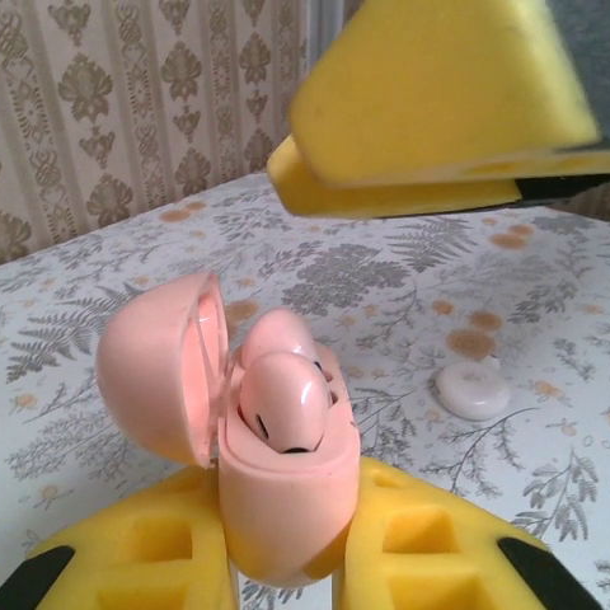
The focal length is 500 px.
**Question:** Quick check: width of the pink earbud at (284, 390)? Tell me briefly.
**Answer:** The pink earbud at (284, 390): about 0.013 m.

